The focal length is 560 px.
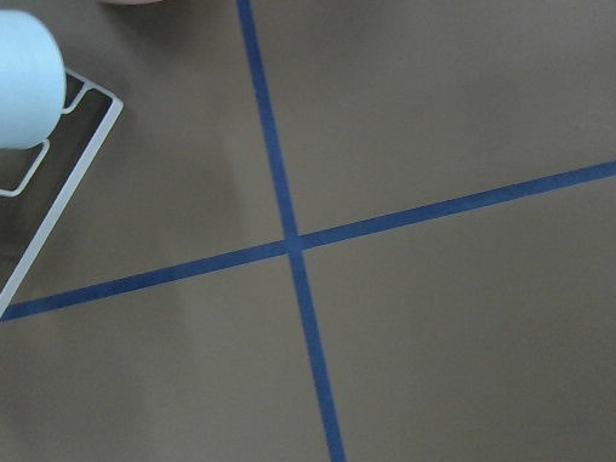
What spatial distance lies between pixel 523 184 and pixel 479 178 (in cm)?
2.9

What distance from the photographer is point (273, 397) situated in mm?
375

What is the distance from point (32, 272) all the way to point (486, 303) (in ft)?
1.015

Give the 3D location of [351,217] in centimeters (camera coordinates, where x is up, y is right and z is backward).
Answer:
(0.9, 2.9, -38.2)

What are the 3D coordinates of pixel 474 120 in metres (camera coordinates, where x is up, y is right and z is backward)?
(0.076, 0.114, -0.383)

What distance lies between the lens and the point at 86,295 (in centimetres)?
38.8

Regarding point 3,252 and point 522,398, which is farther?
point 3,252

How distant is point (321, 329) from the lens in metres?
0.377

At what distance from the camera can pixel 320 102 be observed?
15.37 inches

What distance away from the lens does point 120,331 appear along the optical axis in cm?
38.5

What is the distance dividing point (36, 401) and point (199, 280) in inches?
5.35

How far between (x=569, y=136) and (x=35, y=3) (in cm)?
39.2

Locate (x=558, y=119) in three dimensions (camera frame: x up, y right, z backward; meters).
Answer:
(0.076, 0.170, -0.380)

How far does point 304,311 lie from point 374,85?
0.162m

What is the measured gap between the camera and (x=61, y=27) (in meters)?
0.406

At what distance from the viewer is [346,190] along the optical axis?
0.384 m

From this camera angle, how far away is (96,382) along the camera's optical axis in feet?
1.256

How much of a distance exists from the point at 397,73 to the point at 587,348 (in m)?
0.221

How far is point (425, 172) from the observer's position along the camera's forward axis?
382 millimetres
